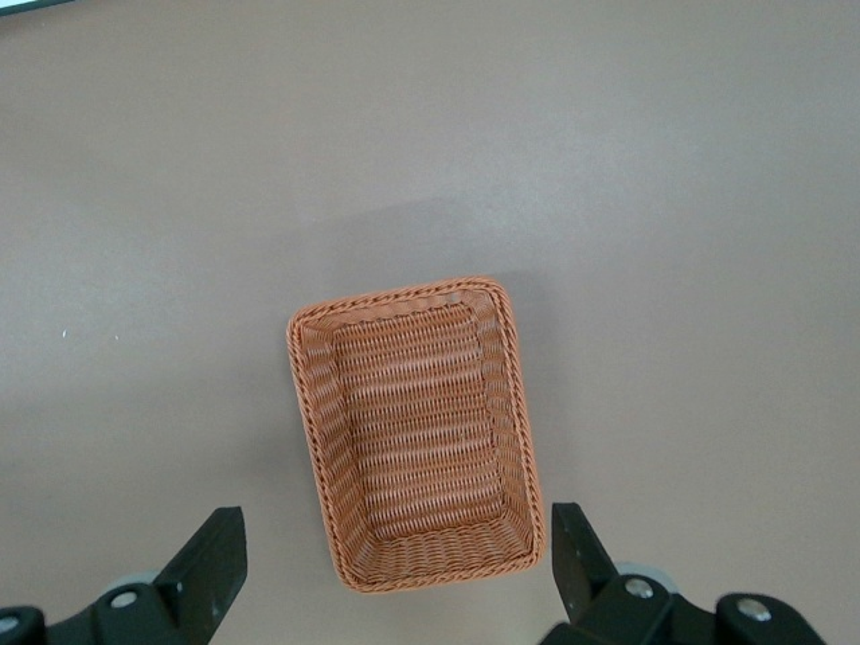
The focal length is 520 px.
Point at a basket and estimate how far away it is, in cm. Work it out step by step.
Position in the image: (407, 375)
Opposite edges: (394, 290), (442, 582)
Apparent size = √((442 − 394)² + (582 − 290)²) = 296 px
Real size ≈ 34.0 cm
Depth = focal length × real size ÷ apparent size = 520 × 34.0 ÷ 296 = 59.7 cm
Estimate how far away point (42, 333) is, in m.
0.630
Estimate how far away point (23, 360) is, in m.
0.636
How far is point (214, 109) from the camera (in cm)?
58.9
